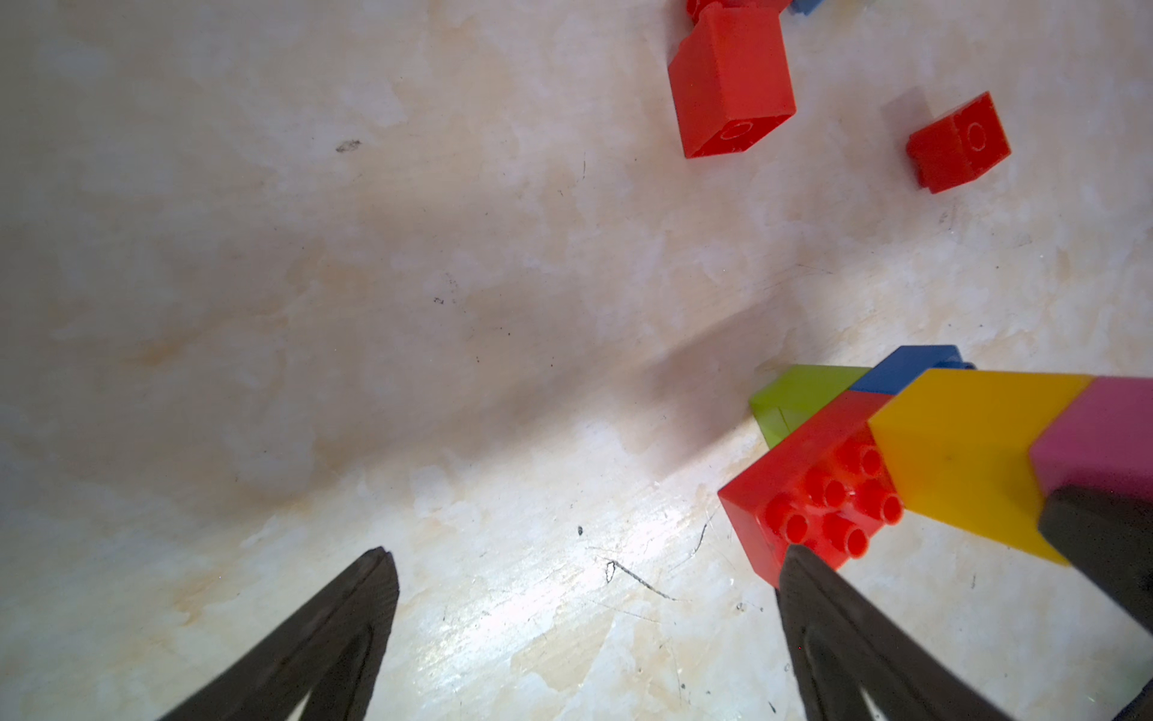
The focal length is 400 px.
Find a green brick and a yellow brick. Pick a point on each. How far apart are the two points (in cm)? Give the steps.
Green brick: at (806, 386), depth ~ 17.1 cm
Yellow brick: at (958, 429), depth ~ 10.7 cm
Difference in the image plane ~ 0.7 cm
Depth difference = 17.1 - 10.7 = 6.4 cm
Distance = sqrt(difference in the image plane**2 + depth difference**2) = sqrt(0.7**2 + 6.4**2) = 6.4 cm
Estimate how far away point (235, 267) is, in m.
0.132
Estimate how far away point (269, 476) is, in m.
0.133
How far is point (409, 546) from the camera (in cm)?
14.4
